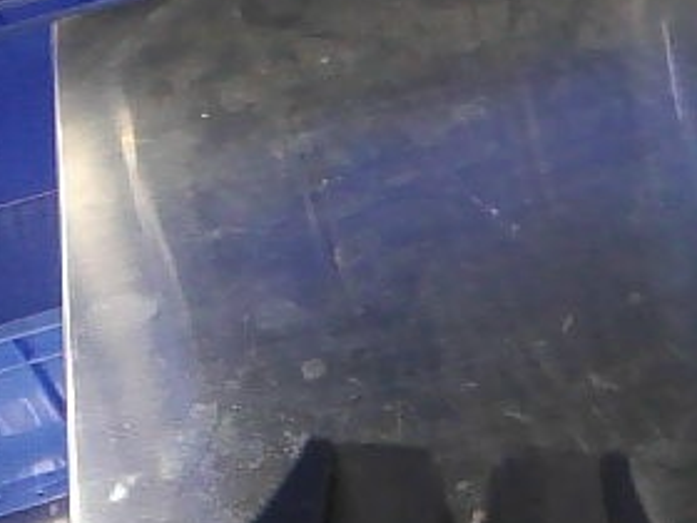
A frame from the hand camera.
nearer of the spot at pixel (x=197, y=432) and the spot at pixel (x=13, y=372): The spot at pixel (x=197, y=432)
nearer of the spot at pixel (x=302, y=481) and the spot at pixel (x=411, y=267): The spot at pixel (x=302, y=481)
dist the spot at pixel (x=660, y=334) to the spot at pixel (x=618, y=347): 1.2 cm
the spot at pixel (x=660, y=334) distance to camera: 31.7 cm
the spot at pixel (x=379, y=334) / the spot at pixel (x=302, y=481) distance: 23.0 cm
